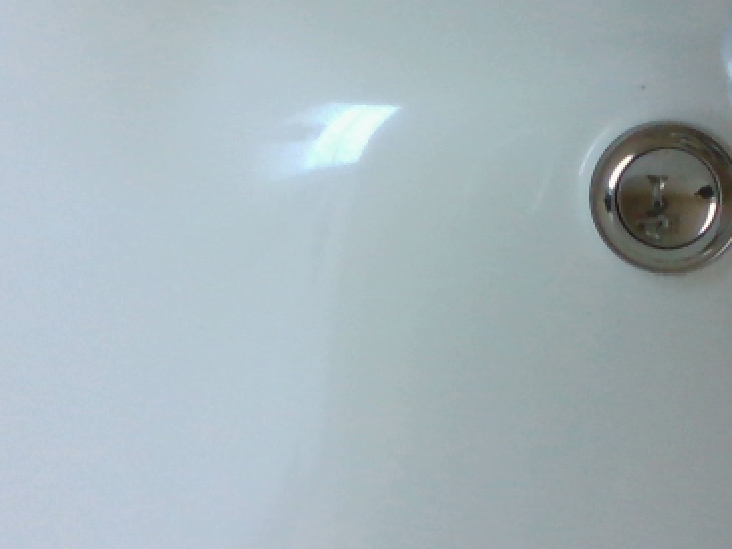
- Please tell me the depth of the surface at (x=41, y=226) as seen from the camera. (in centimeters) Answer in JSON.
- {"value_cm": 30.5}
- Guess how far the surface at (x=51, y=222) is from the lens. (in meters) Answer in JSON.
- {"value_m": 0.306}
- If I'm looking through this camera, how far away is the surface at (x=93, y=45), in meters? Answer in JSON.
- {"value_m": 0.305}
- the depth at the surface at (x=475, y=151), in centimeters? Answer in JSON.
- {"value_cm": 31.5}
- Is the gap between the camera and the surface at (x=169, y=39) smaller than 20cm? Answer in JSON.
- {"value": false}
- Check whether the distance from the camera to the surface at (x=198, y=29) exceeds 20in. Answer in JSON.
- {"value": false}
